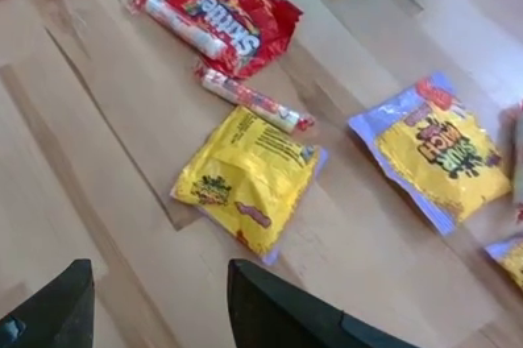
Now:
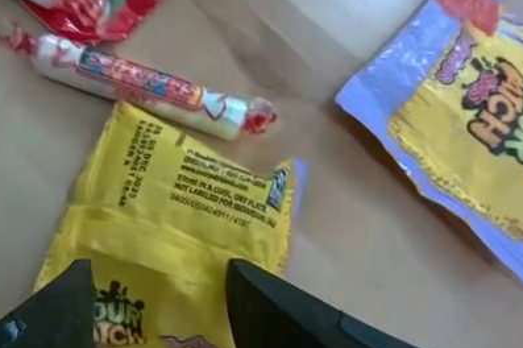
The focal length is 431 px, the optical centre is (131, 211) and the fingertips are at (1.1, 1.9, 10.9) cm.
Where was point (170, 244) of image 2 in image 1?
[250, 160]
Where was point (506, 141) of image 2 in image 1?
[437, 158]
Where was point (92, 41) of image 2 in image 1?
[231, 75]
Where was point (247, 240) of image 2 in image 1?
[287, 168]
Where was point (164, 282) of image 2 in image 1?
[243, 174]
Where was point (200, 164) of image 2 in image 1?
[272, 132]
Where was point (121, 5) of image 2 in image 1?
[247, 64]
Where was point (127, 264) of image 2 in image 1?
[228, 165]
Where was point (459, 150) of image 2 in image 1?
[411, 158]
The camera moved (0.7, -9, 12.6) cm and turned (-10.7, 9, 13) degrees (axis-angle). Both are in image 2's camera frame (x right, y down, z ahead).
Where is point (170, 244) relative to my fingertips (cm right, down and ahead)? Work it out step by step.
In image 1: (250, 160)
Lens distortion: small
Without the rotation = (250, 160) rotated by (10.7, -9, -13) degrees = (160, 60)
Parallax in y = 60 - 244 = -184 px
Pixels from centre = 60 - 211 = -151 px
Depth = (focal length * move down - pixels from centre * move ahead) / parallax = (431 * (-9) - (-151) * 12.6) / (-184) = (-3879 - (-1902.6)) / (-184) = -1976.4 / (-184) = 10.7 cm
Right of the camera = (x - centre x) * depth / focal length = (170 - 131) * 10.7 / 431 = 1.0 cm
Down from the camera = (y - centre y) * depth / focal length = (244 - 211) * 10.7 / 431 = 0.8 cm
Offset = (right, down, depth) - fingertips = (1.0, 0.8, 10.7) - (1.1, 1.9, 10.9) = (-0.1, -1.1, -0.2) cm
Between the fingers? yes
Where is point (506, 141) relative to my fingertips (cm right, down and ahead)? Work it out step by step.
In image 1: (437, 158)
Lens distortion: small
Without the rotation = (437, 158) rotated by (10.7, -9, -13) degrees = (331, 24)
Parallax in x = 331 - 506 = -175 px
Pixels from centre = 331 - 131 = 200 px
Depth = (focal length * move right - pixels from centre * move ahead) / parallax = (431 * 0.7 - 200 * 12.6) / (-175) = (301.7 - 2520) / (-175) = -2218.3 / (-175) = 12.7 cm
Right of the camera: about 11.2 cm
Down from the camera: about -2.1 cm
Offset = (right, down, depth) - fingertips = (11.2, -2.1, 12.7) - (1.1, 1.9, 10.9) = (10.1, -4.0, 1.8) cm
Between the fingers? no
